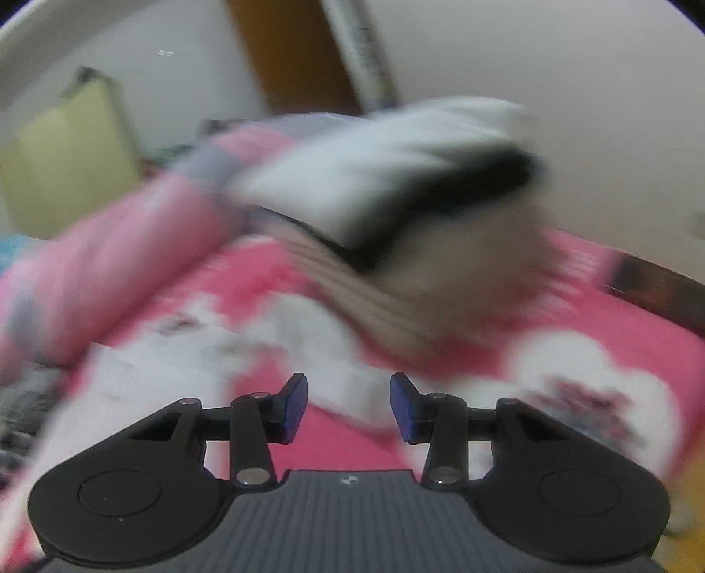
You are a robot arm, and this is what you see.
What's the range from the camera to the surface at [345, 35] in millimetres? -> 1959mm
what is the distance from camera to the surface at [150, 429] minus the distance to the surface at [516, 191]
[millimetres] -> -180mm
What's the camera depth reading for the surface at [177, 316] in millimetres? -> 585mm
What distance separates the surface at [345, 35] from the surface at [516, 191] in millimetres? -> 2646mm
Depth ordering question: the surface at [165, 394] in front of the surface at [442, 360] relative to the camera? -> no
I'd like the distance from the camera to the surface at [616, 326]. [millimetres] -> 237mm
